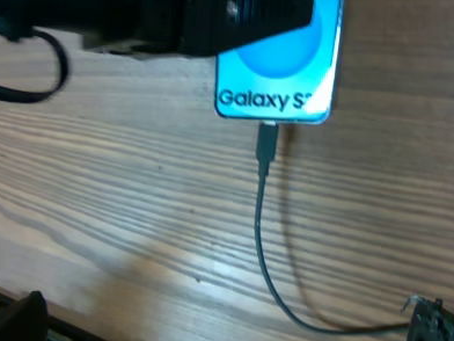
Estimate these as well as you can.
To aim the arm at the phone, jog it 27 millimetres to the right and 34 millimetres up.
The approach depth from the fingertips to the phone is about 162 millimetres.
